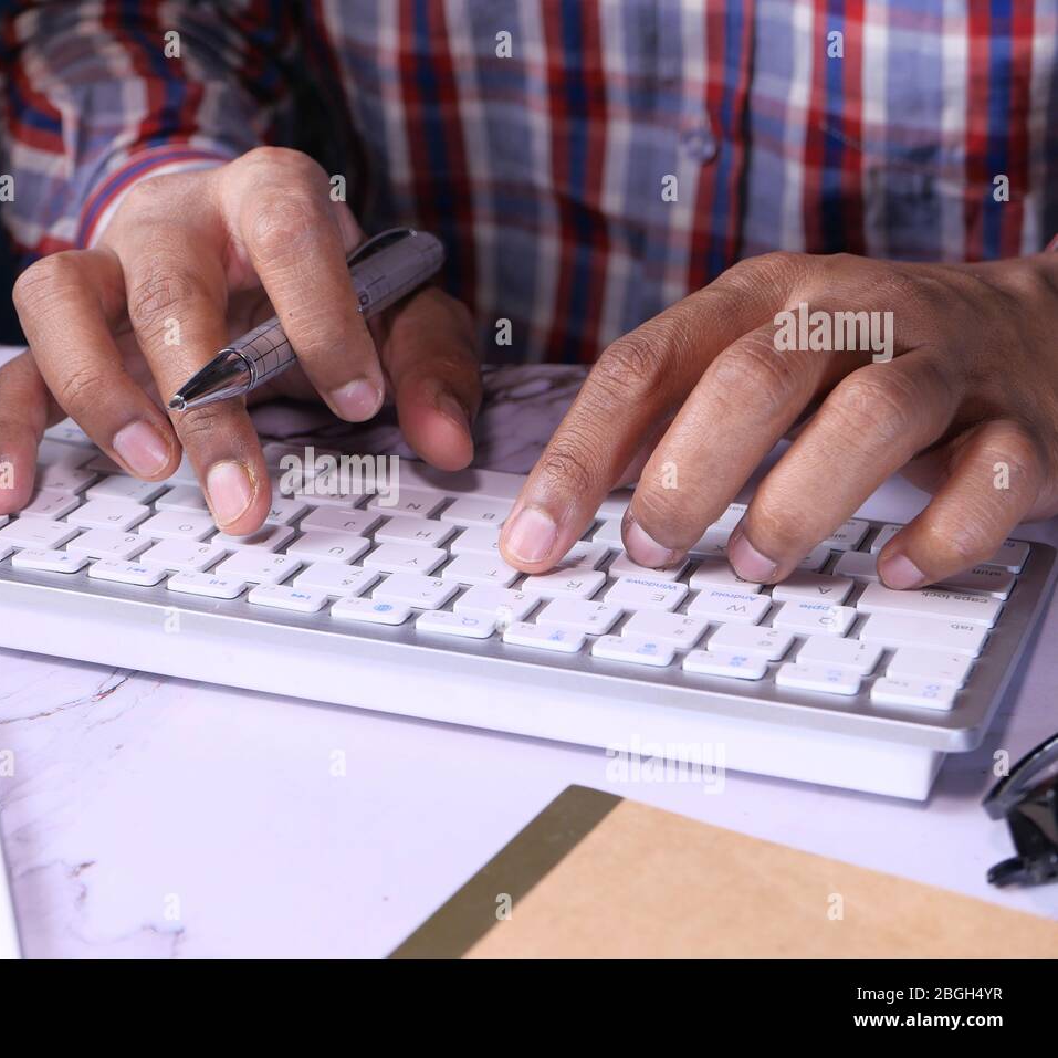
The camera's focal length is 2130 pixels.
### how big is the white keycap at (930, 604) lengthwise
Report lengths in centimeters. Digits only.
2.8

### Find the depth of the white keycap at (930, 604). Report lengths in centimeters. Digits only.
41.9

